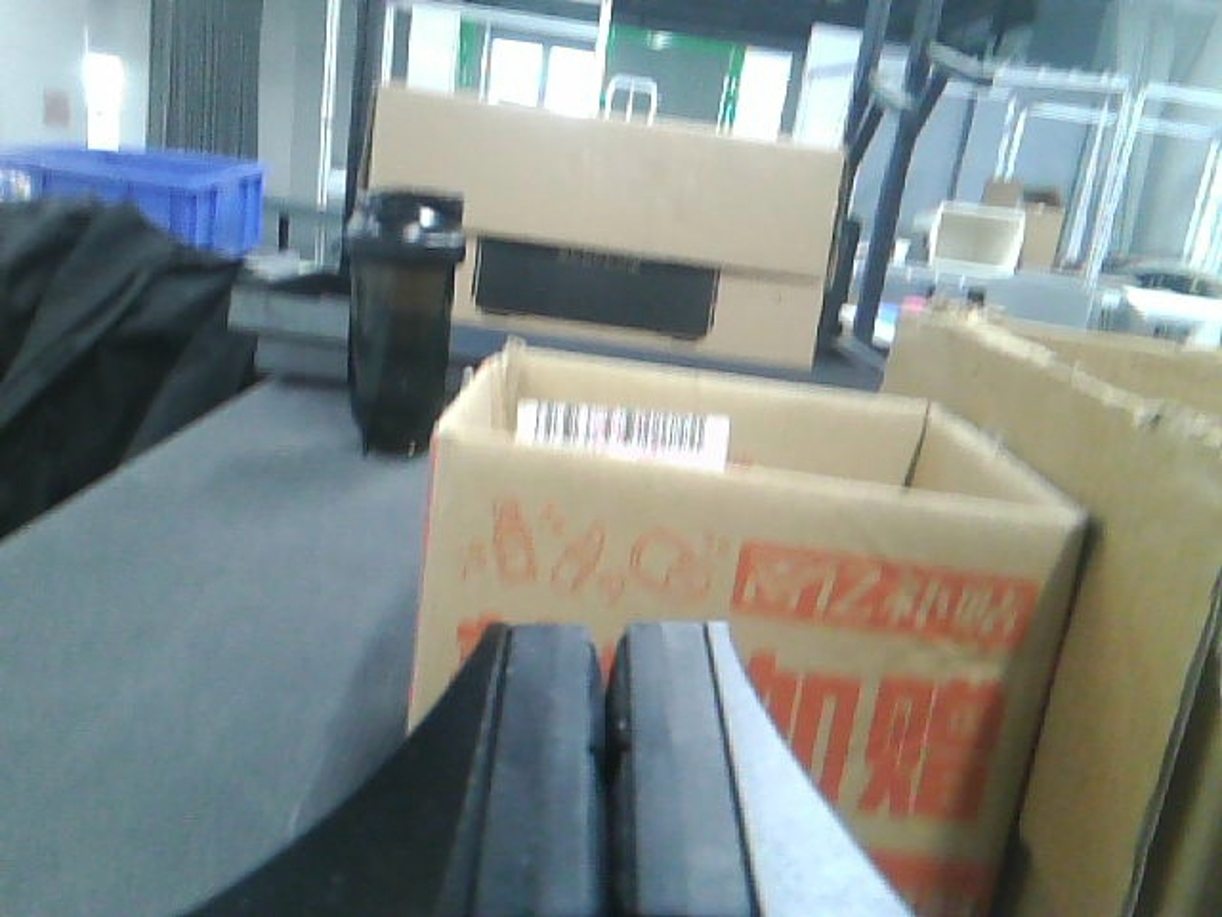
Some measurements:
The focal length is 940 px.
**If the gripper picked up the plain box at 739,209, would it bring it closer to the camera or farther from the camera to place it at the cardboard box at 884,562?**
closer

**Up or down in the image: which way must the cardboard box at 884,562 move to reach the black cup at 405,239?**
up

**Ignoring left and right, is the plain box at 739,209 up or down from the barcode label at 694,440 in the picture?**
up

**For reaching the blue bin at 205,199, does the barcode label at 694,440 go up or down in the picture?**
up

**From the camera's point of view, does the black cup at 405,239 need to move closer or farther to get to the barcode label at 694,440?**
closer

